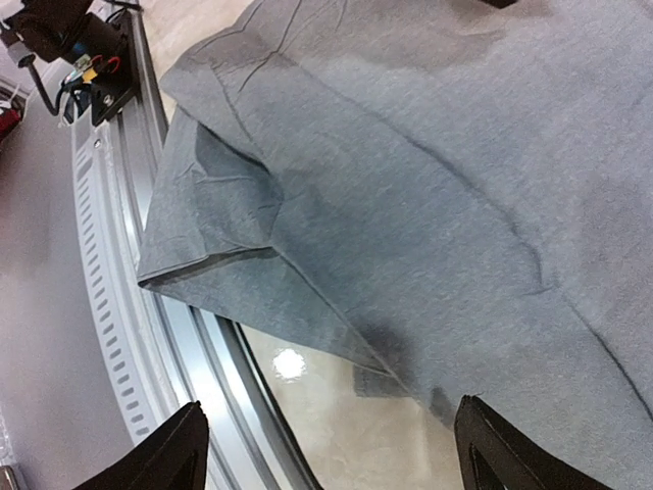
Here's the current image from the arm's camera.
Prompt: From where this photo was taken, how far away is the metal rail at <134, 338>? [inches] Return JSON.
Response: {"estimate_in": 9.1}

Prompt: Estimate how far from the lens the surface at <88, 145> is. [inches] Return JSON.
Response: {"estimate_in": 11.9}

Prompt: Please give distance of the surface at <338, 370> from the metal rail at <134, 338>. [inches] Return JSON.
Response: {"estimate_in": 6.3}

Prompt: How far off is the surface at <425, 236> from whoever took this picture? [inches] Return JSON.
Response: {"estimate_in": 6.8}

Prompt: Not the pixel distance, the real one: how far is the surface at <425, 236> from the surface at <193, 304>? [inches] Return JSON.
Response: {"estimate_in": 5.9}

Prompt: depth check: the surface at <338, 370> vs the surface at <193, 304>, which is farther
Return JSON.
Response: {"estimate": "surface at <193, 304>"}

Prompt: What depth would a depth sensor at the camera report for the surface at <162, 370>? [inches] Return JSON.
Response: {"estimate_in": 8.6}

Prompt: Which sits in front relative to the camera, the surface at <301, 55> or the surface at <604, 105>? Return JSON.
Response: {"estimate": "surface at <604, 105>"}

